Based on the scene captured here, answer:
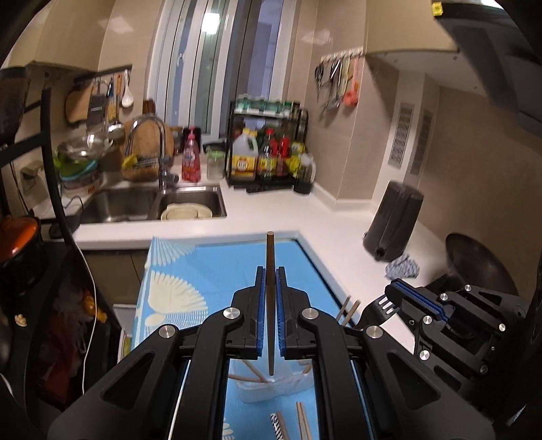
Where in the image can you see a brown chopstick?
[270, 250]

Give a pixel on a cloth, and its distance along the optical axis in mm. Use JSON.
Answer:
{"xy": [403, 269], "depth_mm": 541}

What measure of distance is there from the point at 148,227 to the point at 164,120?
718 millimetres

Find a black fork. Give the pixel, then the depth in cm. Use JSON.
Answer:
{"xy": [381, 303], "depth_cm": 14.4}

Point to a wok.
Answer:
[481,264]

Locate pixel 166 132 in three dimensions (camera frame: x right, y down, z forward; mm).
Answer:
(-505, -424, 851)

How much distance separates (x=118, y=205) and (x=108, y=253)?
0.425 metres

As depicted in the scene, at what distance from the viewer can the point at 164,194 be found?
88.7cm

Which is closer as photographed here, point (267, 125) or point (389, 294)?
point (389, 294)

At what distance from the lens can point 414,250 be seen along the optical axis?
2.226ft

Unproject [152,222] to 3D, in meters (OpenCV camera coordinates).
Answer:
(-0.406, 0.006, 0.633)

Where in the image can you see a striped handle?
(276,425)

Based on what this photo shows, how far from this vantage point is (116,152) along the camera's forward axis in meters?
0.808

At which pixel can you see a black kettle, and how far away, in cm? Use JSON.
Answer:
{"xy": [393, 220], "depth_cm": 52.2}

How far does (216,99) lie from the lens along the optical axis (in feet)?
3.249

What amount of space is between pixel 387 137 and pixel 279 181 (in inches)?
22.54

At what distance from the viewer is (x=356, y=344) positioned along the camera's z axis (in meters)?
0.063

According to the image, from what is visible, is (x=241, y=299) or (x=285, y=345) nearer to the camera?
(x=285, y=345)

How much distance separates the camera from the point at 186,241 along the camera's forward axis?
0.598 meters

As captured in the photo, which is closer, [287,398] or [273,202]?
[287,398]

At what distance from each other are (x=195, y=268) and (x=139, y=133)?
2.536 feet

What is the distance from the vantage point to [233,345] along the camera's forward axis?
2.42 inches

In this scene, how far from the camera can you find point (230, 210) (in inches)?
30.75
